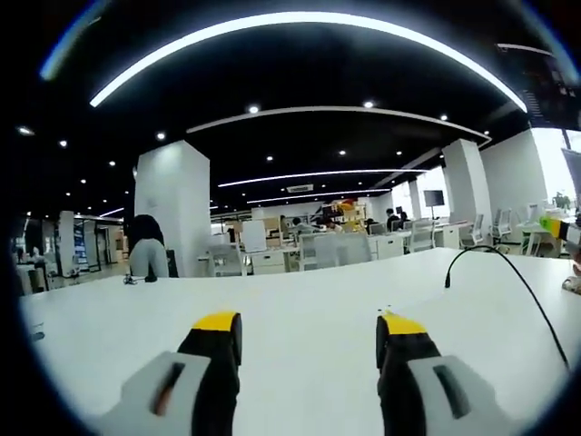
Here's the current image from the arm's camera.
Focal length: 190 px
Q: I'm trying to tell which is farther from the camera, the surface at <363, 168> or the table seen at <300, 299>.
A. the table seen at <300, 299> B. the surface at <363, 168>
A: B. the surface at <363, 168>
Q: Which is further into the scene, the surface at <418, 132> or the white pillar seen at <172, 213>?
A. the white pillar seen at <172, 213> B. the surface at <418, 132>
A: B. the surface at <418, 132>
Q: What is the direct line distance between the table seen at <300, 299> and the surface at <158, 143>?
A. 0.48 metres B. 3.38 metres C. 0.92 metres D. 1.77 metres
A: B. 3.38 metres
